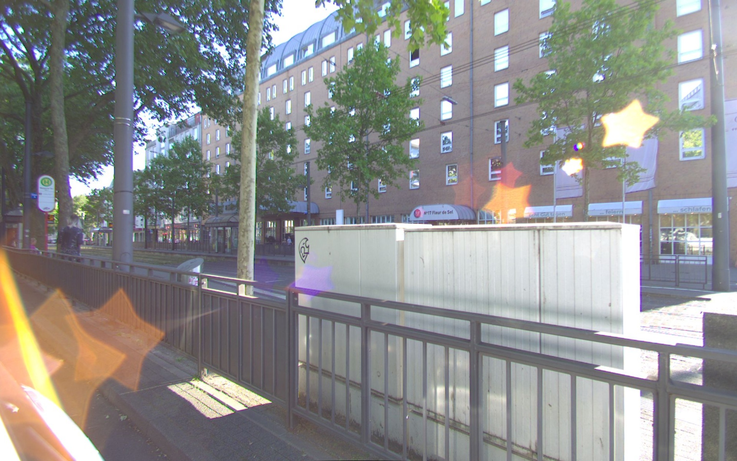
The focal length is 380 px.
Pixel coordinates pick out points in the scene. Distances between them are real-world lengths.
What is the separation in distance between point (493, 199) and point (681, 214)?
11.3 m

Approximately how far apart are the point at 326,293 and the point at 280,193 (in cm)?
2235

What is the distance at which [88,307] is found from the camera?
6.51 metres

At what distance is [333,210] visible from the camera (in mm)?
42359

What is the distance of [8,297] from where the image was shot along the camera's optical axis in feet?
29.4

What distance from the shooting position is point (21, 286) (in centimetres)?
1078

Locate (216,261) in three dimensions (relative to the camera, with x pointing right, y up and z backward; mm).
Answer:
(-10580, -2284, -27682)

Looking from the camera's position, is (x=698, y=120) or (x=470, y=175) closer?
(x=698, y=120)

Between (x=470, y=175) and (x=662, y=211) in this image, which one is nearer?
(x=662, y=211)

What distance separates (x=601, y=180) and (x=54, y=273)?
27810 millimetres

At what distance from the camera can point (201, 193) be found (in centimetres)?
3909

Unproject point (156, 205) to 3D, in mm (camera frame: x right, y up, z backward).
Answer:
(-24328, 2680, -45066)

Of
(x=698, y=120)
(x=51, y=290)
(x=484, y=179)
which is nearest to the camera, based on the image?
(x=51, y=290)

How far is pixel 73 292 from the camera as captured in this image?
7.44 m

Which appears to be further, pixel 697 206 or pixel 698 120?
pixel 697 206

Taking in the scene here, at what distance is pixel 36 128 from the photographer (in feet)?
65.1

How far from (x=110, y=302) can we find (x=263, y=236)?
4738 cm

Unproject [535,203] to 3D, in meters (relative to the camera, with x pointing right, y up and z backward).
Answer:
(12.42, 1.82, -27.48)

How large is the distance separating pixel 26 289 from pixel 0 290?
860mm

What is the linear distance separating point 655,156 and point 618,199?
5.63 m

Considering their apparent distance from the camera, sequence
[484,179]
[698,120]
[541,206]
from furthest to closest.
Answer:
[484,179] > [541,206] > [698,120]

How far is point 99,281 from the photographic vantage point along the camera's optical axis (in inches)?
242

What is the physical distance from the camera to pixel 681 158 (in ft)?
72.9
